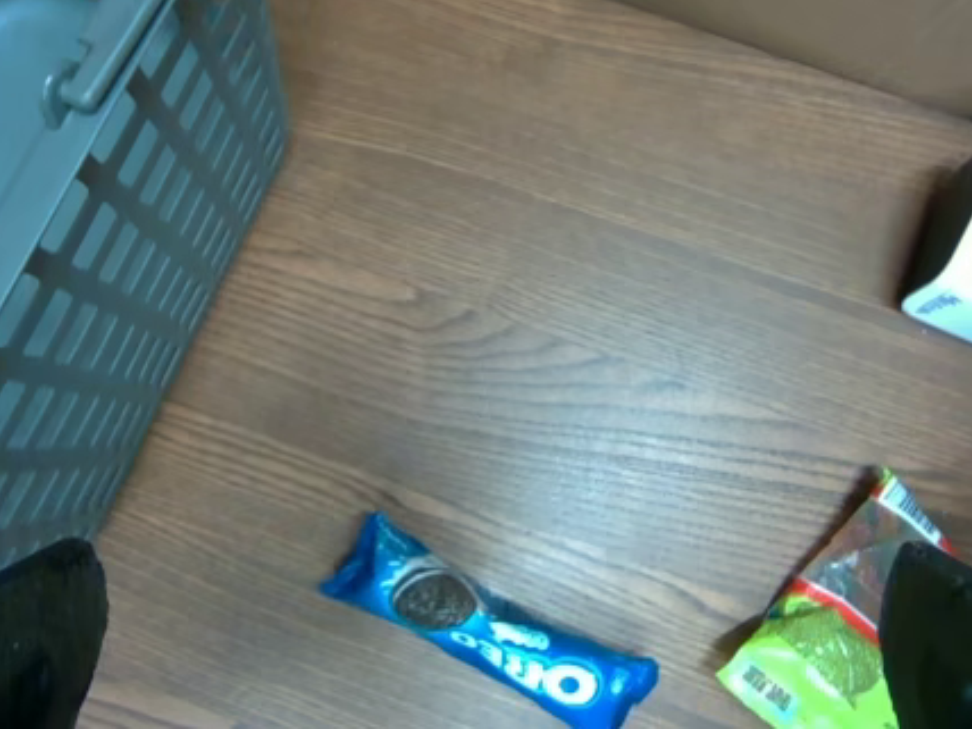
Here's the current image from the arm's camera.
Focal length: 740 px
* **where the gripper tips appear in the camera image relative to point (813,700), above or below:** above
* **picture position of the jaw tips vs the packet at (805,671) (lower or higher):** higher
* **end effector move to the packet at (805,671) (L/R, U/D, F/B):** 19.1 cm right; 30.3 cm down; 22.8 cm forward
